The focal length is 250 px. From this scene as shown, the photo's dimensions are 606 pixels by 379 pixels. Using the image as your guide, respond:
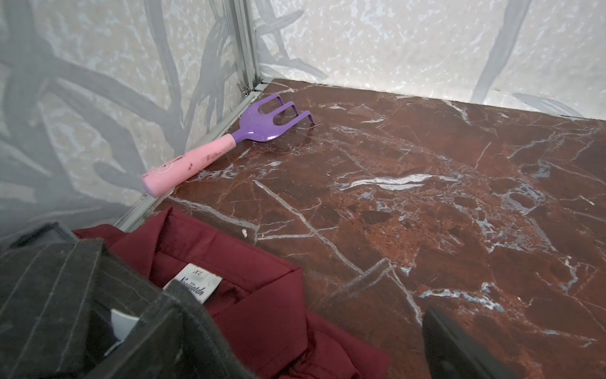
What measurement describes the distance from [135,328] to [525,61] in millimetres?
490

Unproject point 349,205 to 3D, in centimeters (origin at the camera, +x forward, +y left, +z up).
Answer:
(24.1, -4.5, -1.4)

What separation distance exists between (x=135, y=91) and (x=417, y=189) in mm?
333

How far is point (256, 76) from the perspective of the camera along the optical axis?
0.461m

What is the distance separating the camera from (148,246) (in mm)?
185

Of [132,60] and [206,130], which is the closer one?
[132,60]

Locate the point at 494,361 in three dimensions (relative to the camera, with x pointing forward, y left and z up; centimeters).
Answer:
(6.8, -5.2, -4.3)

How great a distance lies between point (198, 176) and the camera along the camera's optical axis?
272 mm

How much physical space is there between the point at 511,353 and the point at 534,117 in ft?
1.012

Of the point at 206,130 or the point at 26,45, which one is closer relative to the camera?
the point at 26,45

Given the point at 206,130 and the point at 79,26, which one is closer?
the point at 79,26

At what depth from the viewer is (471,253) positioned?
8.02 inches

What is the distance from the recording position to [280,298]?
0.162 m

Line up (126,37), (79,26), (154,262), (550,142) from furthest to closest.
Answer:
(550,142)
(126,37)
(79,26)
(154,262)

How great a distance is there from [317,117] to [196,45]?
8.02 inches

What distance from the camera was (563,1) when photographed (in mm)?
290

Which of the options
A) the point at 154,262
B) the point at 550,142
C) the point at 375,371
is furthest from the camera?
the point at 550,142

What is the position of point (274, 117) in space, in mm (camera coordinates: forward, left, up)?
(320, 37, 89)

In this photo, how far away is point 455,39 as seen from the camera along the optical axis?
346 mm

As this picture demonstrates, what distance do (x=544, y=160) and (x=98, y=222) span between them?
0.502m

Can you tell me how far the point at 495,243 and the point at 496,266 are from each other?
0.021 meters

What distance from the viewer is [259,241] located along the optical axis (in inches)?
8.54

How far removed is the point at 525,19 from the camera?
31.0cm
